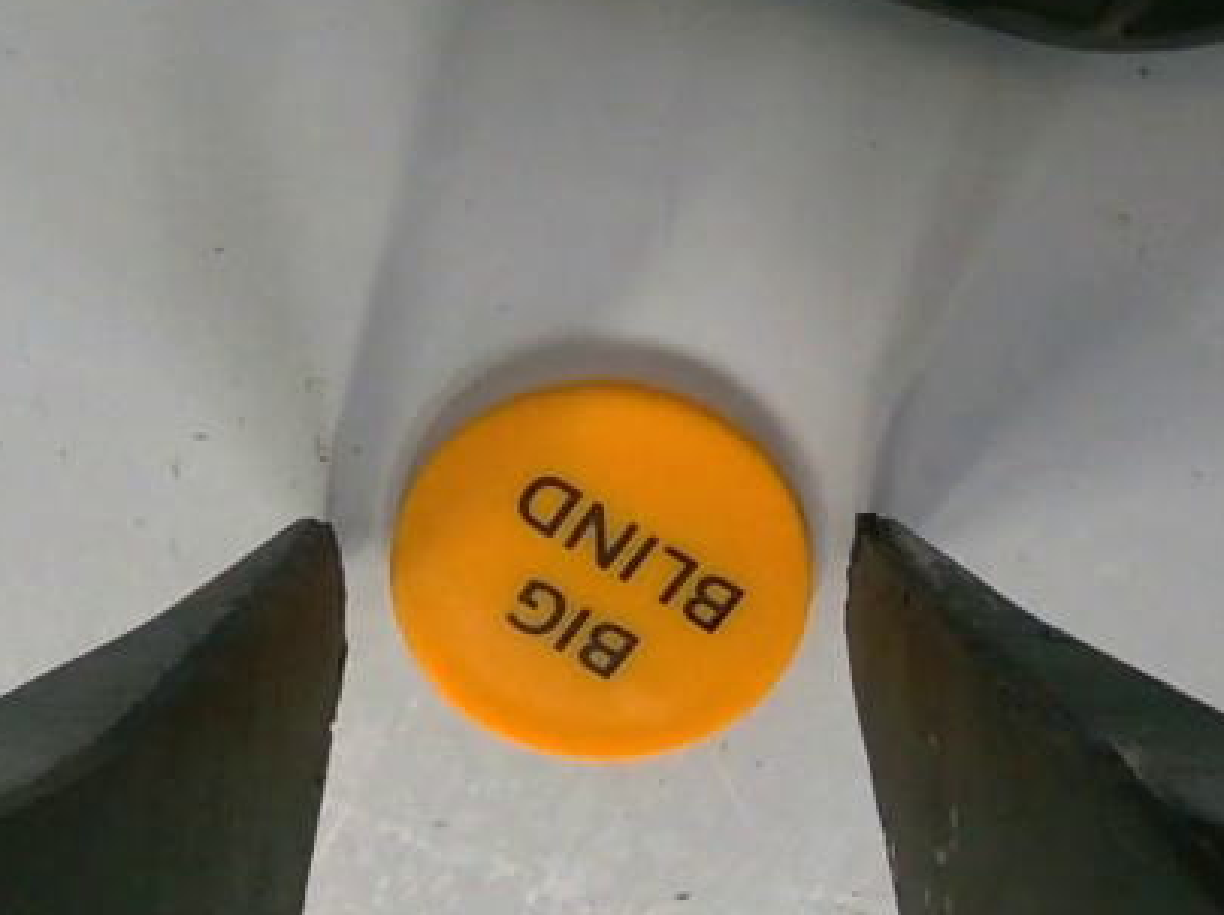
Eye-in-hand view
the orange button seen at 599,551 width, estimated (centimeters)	4.7
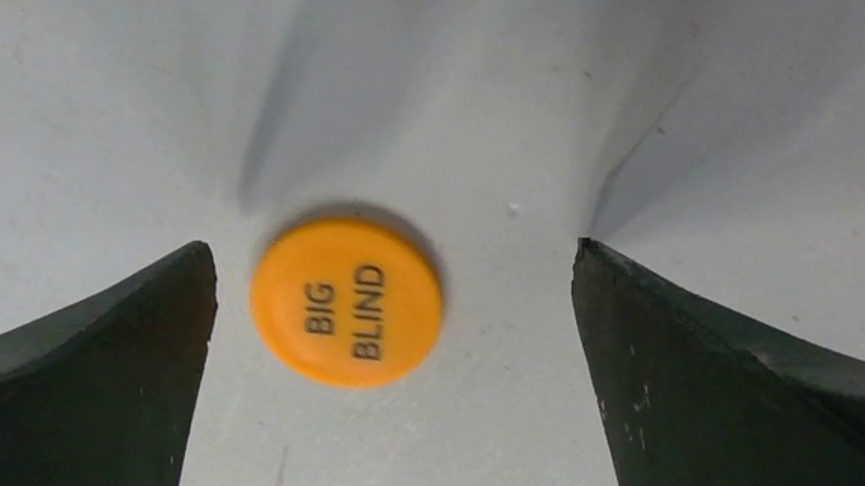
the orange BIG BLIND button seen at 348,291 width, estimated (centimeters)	4.8
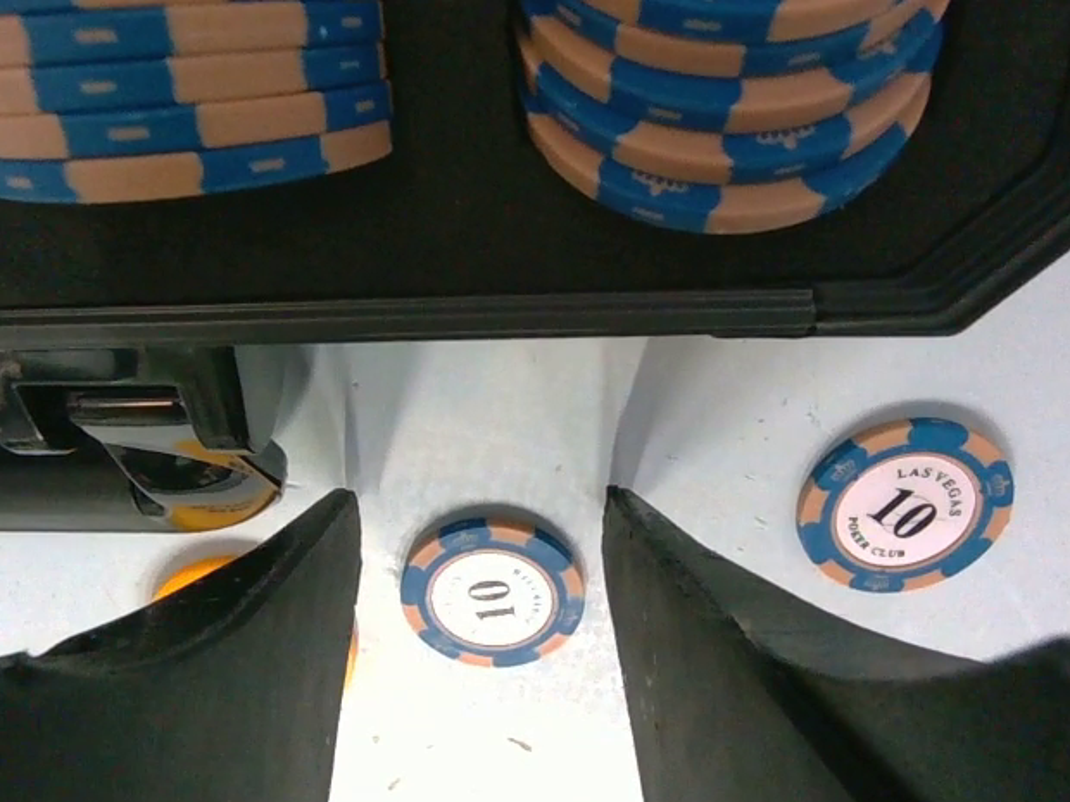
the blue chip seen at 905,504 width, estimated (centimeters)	4.0
